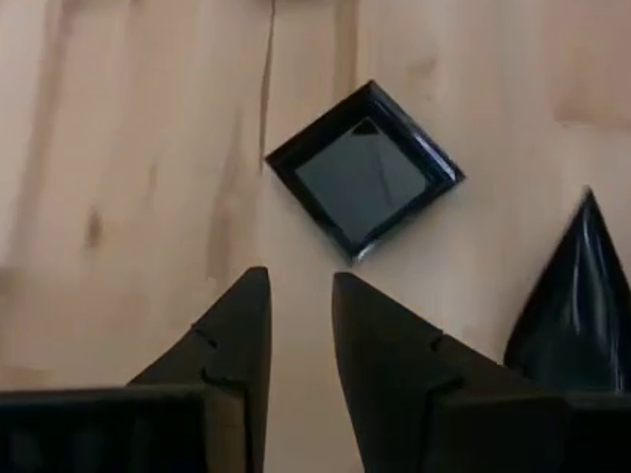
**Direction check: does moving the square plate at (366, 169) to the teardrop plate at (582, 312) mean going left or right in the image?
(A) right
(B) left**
A

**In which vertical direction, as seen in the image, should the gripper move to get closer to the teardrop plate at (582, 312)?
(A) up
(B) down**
B

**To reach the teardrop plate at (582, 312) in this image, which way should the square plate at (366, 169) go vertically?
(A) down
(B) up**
A

